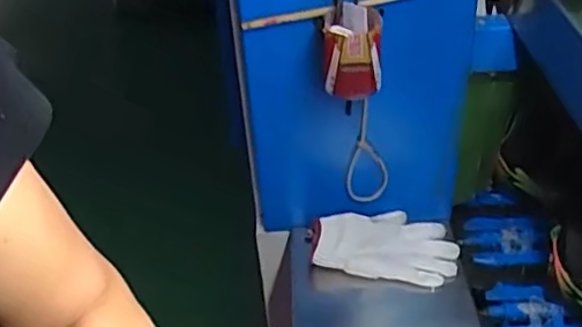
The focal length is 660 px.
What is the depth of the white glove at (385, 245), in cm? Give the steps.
Edge pixels: (313, 234), (458, 256)
Actual span ~ 20.3 cm
Span in the image = sqrt((458 - 313)**2 + (256 - 234)**2) = 147 px
Depth = focal length * actual span / span in the image = 660 * 20.3 / 147 = 91.1 cm
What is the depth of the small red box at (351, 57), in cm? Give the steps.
Edge pixels: (352, 2), (351, 101)
Actual span ~ 11.3 cm
Span in the image = sqrt((352 - 351)**2 + (101 - 2)**2) = 99 px
Depth = focal length * actual span / span in the image = 660 * 11.3 / 99 = 75.3 cm
